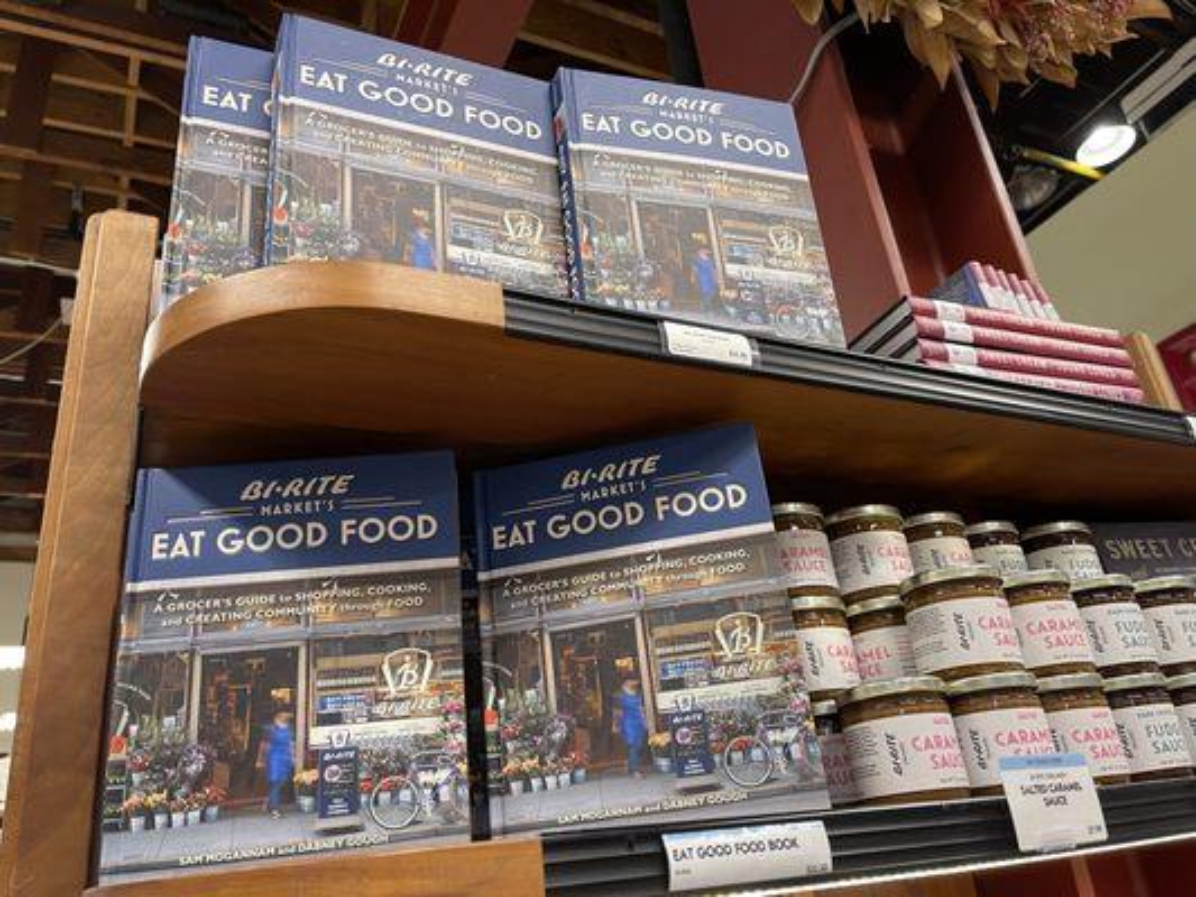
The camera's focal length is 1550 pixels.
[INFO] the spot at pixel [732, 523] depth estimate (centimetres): 98.2
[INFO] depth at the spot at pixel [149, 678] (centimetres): 88.2
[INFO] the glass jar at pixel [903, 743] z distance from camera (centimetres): 96.9
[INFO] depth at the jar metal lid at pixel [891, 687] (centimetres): 98.1
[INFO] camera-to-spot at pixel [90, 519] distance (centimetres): 92.7
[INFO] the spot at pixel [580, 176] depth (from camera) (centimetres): 106.5
